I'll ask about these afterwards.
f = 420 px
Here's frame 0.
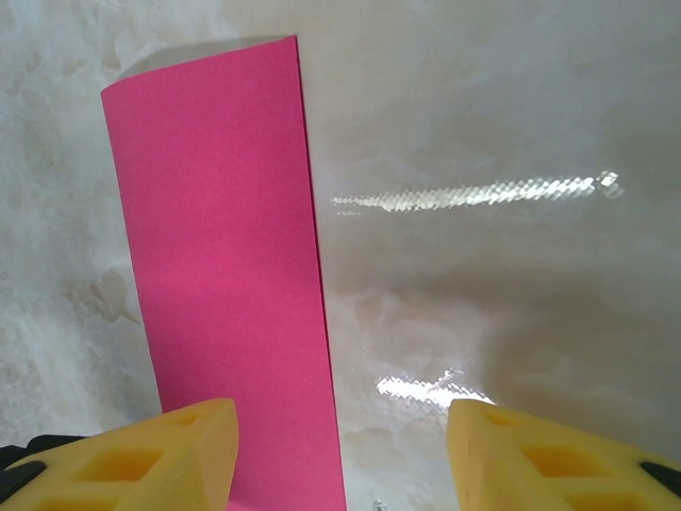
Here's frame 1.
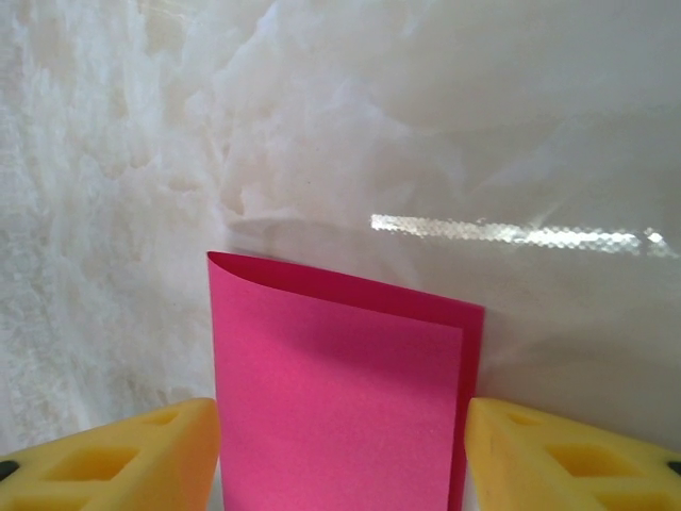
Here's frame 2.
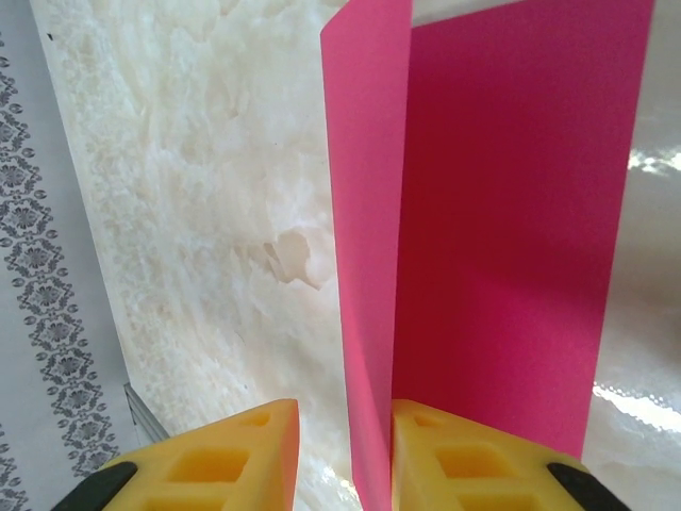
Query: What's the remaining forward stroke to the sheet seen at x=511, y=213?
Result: 3.2 cm
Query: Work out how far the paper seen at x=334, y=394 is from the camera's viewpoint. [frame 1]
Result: 11.2 cm
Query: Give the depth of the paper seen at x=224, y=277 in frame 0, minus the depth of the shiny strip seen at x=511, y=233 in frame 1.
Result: 6.2 cm
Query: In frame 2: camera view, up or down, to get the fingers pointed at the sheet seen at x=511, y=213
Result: up
